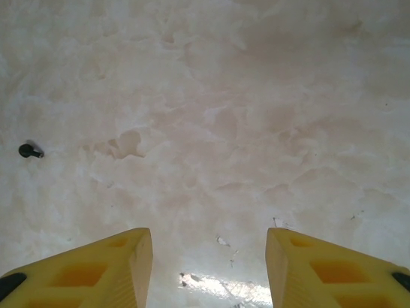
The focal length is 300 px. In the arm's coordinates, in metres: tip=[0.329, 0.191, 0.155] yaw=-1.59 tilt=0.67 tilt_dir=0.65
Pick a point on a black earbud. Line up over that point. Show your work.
Black earbud: pixel (31, 151)
Spot straight below the gripper: (290, 187)
Offset right in the picture: about -0.289 m
Offset up in the picture: about 0.025 m
Picture right, in the arm's axes = (cos(yaw), sin(yaw)) = (cos(-1.59), sin(-1.59)) = (-0.019, -1.000)
Picture up, in the arm's axes = (-sin(yaw), cos(yaw)) = (1.000, -0.019)
Move = offset right * picture right + offset up * picture up = -0.289 * (-0.019, -1.000) + 0.025 * (1.000, -0.019) = (0.030, 0.289) m
New position = tip + move = (0.329, 0.191) + (0.030, 0.289) = (0.359, 0.480) m
Distance to move = sqrt(0.030^2 + 0.289^2) = 0.291 m
Already lined up (within 0.02 m)? 0.291 >= 0.02, so no
